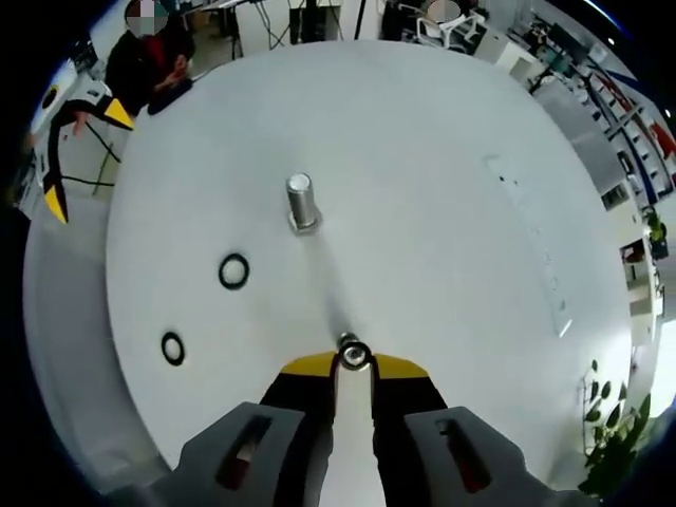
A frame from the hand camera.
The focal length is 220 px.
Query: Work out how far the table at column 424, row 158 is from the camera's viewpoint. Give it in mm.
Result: 248 millimeters
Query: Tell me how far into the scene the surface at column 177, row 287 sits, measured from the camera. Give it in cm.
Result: 18.1 centimeters
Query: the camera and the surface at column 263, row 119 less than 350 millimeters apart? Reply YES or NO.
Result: YES
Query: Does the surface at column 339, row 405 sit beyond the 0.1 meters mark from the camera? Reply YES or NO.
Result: YES
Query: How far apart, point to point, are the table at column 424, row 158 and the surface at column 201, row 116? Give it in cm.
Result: 34.1 centimeters
